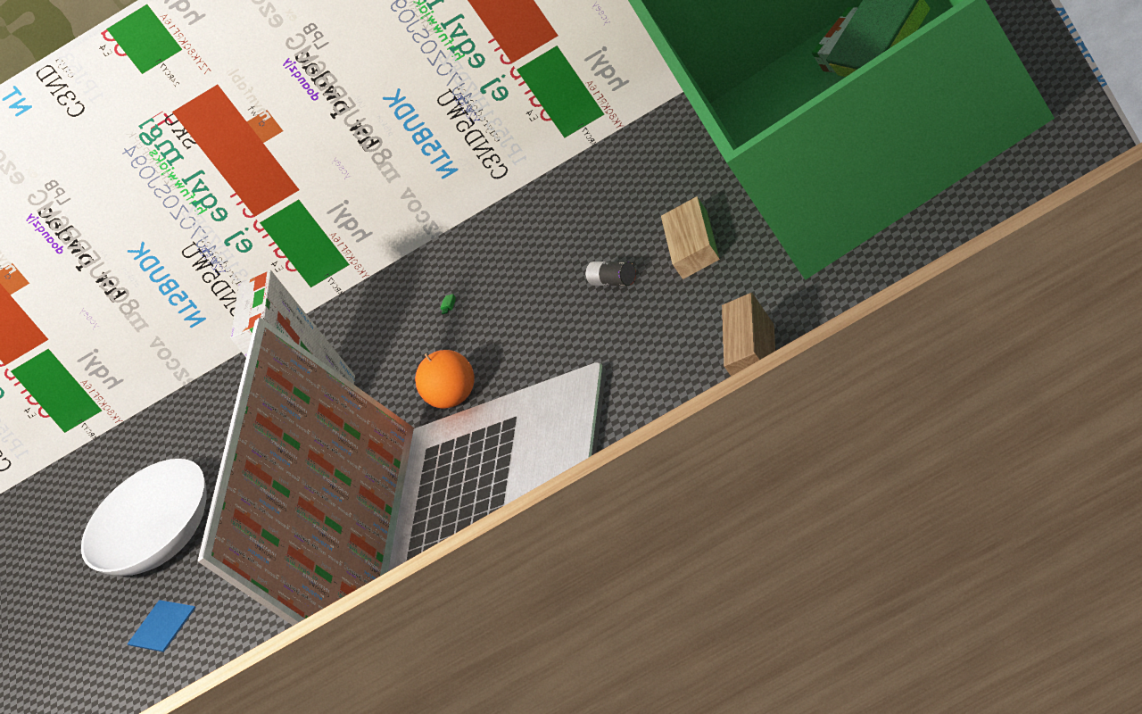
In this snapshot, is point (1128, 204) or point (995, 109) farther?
point (995, 109)

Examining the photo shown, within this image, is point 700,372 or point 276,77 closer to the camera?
point 700,372

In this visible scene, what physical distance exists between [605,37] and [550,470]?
620 millimetres

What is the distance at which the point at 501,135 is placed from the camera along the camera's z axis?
12.531ft

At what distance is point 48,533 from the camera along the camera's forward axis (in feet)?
12.513

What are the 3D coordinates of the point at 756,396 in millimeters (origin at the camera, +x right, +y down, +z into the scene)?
(155, 33, 2787)

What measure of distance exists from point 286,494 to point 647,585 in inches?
23.20

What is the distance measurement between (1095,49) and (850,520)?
78.55 inches

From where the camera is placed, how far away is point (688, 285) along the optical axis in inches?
137.85

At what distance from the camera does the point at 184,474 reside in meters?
3.699

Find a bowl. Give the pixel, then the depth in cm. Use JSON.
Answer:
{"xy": [145, 518], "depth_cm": 371.6}

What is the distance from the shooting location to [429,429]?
3.540 metres

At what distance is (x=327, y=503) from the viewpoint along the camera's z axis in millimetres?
3388

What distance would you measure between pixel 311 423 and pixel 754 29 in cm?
68.4

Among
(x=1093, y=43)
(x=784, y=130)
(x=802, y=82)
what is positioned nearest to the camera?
(x=784, y=130)

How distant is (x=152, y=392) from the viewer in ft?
12.927

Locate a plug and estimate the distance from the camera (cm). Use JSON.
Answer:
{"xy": [448, 303], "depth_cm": 370.1}

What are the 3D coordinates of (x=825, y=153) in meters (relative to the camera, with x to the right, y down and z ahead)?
(0.254, -0.204, 3.329)

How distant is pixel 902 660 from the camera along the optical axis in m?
2.974
